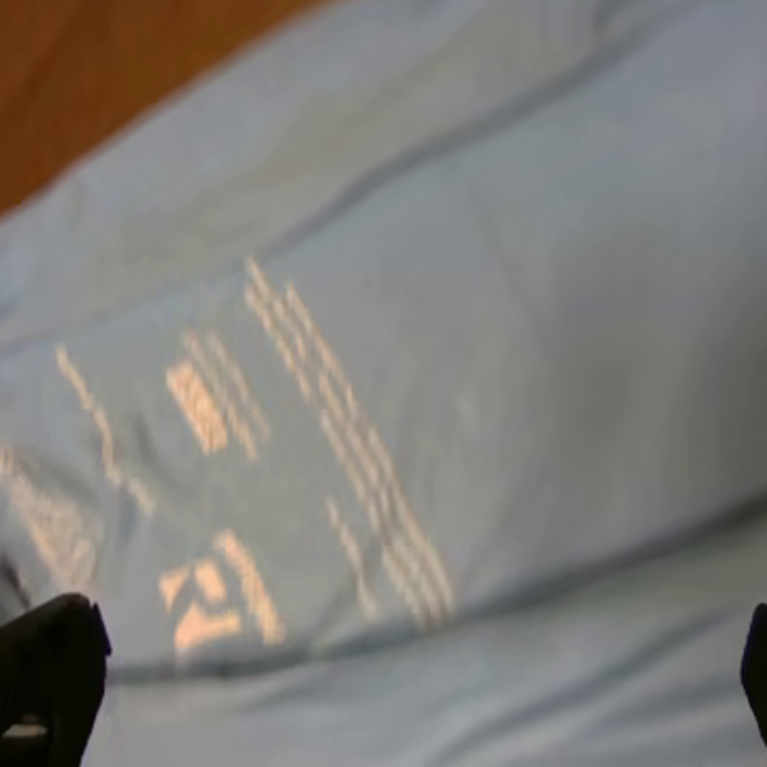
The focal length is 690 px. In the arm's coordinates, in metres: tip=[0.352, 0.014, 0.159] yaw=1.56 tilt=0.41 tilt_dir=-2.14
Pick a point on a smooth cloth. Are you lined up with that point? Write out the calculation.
Smooth cloth: pixel (604, 320)
Where the gripper would land: (589, 386)
Offset right in the picture ≈ 0.003 m
Offset up in the picture ≈ 0.024 m
Picture right, in the arm's axes = (cos(yaw), sin(yaw)) = (cos(1.56), sin(1.56)) = (0.011, 1.000)
Picture up, in the arm's axes = (-sin(yaw), cos(yaw)) = (-1.000, 0.011)
Move = offset right · picture right + offset up · picture up = 0.003 · (0.011, 1.000) + 0.024 · (-1.000, 0.011) = (-0.024, 0.003) m
New position = tip + move = (0.352, 0.014) + (-0.024, 0.003) = (0.328, 0.017) m
Distance to move = √((-0.024)² + 0.003²) = 0.024 m
Lined up (within 0.02 m)? 0.024 ≥ 0.02, so no
